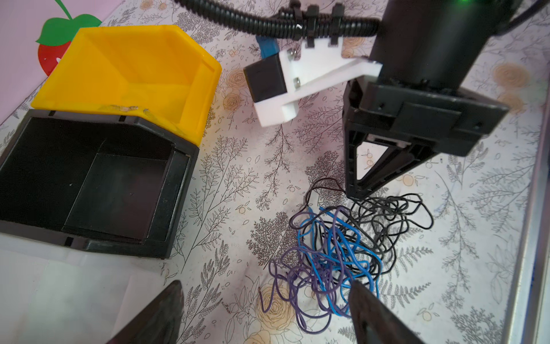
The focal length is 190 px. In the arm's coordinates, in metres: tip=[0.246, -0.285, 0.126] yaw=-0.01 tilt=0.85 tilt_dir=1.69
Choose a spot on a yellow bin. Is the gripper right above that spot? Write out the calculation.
Yellow bin: at (144, 72)
Going straight down, the gripper lands at: (282, 275)
Offset right in the picture ≈ -0.198 m
Offset up in the picture ≈ 0.266 m
Picture right, in the arm's axes = (cos(yaw), sin(yaw)) = (cos(-0.01), sin(-0.01)) = (1.000, -0.010)
Picture up, in the arm's axes = (-sin(yaw), cos(yaw)) = (0.010, 1.000)
Move = offset right × picture right + offset up × picture up = -0.198 × (1.000, -0.010) + 0.266 × (0.010, 1.000) = (-0.195, 0.268) m
Target = tip + move = (0.246, -0.285) + (-0.195, 0.268) = (0.051, -0.017) m
Distance to move = √((-0.195)² + 0.268²) = 0.331 m
Lined up (within 0.02 m)? 0.331 ≥ 0.02, so no
